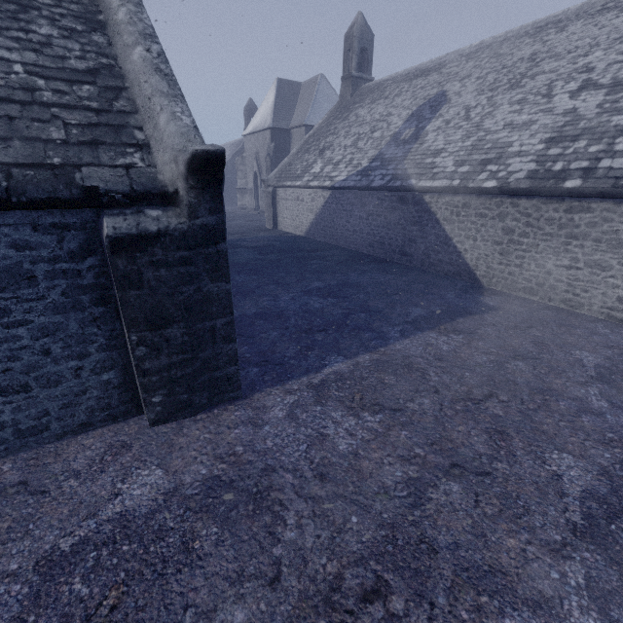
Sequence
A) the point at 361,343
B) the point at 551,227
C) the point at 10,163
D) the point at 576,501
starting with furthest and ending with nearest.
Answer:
the point at 551,227
the point at 361,343
the point at 576,501
the point at 10,163

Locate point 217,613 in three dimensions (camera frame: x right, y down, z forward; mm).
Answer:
(-697, 2244, 2312)

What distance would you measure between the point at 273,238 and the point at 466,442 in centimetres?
1612

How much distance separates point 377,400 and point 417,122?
13.8 meters

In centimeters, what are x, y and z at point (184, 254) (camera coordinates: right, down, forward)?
(-144, -65, 353)

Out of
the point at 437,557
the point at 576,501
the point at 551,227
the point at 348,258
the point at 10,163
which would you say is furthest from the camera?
the point at 348,258

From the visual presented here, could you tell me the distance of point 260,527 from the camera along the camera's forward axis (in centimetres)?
290

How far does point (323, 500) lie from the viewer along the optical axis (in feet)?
10.3

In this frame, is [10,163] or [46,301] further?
[46,301]

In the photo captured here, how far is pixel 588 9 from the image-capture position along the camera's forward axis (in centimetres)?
1110

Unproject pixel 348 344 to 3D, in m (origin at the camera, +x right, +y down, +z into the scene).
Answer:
(0.75, 0.65, 6.22)

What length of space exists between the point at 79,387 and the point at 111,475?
113 centimetres

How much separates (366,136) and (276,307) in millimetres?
12537

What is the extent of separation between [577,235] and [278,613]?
9486 millimetres

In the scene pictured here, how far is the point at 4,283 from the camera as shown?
122 inches

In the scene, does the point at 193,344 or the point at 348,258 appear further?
the point at 348,258

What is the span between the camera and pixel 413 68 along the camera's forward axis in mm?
17547

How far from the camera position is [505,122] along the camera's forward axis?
1015 centimetres

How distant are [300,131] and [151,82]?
2712cm

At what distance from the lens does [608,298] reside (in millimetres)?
7316

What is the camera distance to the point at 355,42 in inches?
790

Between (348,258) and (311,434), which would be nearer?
(311,434)

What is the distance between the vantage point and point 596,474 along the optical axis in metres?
3.45
